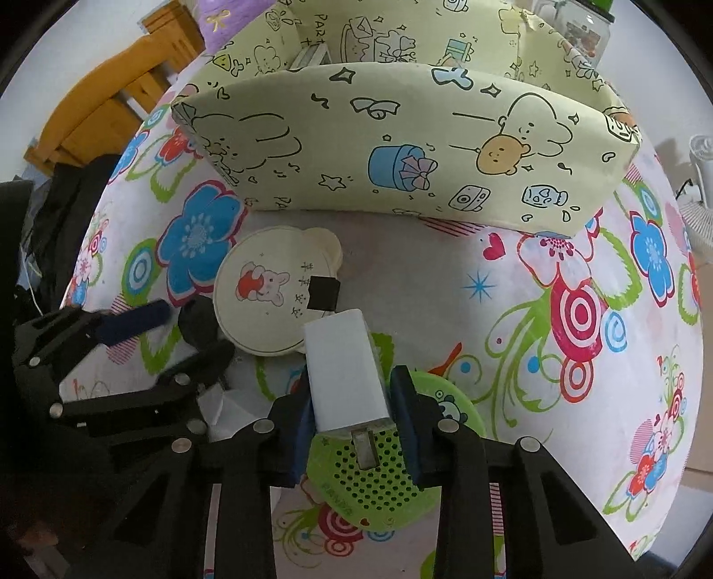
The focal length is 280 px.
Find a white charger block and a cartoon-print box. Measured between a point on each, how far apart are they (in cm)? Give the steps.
White charger block: at (346, 374), depth ~ 9.5 cm
Cartoon-print box: at (402, 151), depth ~ 9.2 cm
Offset across the image ~ 8.6 cm
Depth offset = 9.5 - 9.2 = 0.3 cm
Total distance = sqrt(offset across the image**2 + depth offset**2) = sqrt(8.6**2 + 0.3**2) = 8.6 cm
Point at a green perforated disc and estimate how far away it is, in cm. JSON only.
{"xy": [379, 486], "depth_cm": 11.5}
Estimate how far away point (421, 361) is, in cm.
13.4
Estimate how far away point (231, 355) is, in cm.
14.1
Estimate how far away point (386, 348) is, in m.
0.14
